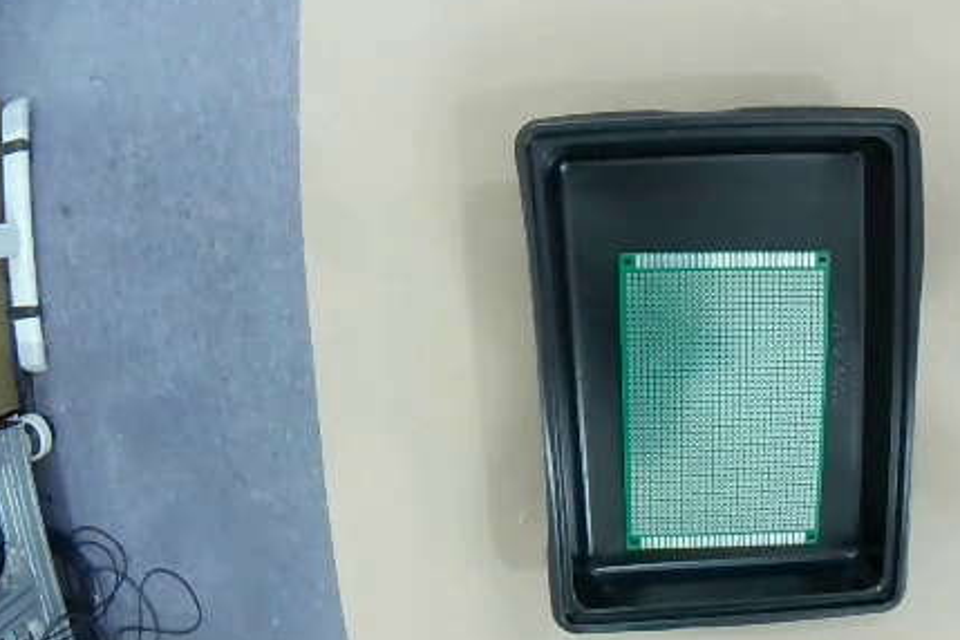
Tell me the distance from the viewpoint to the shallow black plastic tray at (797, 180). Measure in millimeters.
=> roughly 284 mm
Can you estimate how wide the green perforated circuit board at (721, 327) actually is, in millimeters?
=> roughly 79 mm
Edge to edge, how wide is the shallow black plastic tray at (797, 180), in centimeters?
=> roughly 13.5 cm
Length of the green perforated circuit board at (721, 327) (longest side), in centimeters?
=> roughly 11.8 cm
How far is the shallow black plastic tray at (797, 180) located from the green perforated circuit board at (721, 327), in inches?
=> roughly 2.5 in
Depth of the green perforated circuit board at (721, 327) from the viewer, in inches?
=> roughly 11.9 in
